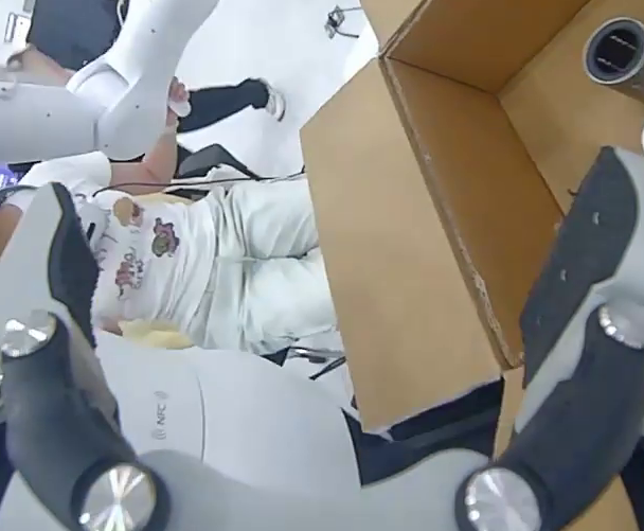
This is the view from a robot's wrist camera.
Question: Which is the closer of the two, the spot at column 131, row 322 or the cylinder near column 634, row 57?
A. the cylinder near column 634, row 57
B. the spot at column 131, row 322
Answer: A

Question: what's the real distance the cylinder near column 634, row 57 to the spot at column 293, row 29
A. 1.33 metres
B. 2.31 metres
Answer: B

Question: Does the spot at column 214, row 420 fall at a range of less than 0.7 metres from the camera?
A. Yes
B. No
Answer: A

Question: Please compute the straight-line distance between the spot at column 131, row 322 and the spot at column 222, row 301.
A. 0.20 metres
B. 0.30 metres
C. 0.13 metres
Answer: A

